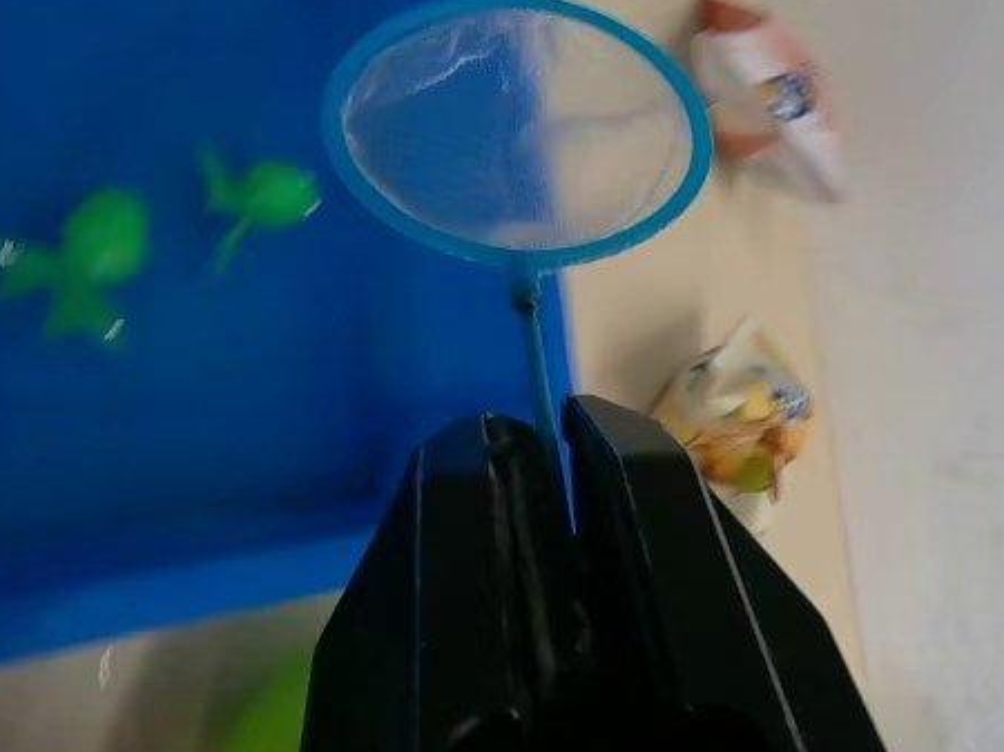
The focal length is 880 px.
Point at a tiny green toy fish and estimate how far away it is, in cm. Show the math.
Position in the image: (275, 193)
Endpoints: (208, 209), (316, 193)
Span in the image = √((316 - 208)² + (209 - 193)²) = 109 px
Actual span ≈ 3.4 cm
Distance = focal length · actual span / span in the image = 880 · 3.4 / 109 = 27.4 cm
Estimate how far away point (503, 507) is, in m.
0.072
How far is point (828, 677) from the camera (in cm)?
6.0
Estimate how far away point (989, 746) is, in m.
0.593
